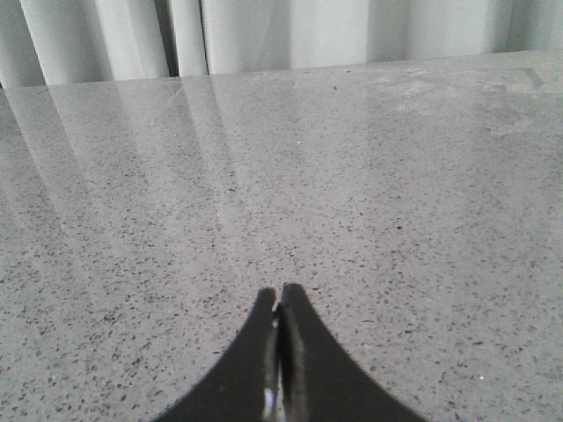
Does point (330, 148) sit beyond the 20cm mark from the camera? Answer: yes
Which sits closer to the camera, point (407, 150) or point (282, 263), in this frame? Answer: point (282, 263)
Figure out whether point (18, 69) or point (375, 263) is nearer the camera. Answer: point (375, 263)
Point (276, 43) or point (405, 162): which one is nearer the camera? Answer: point (405, 162)
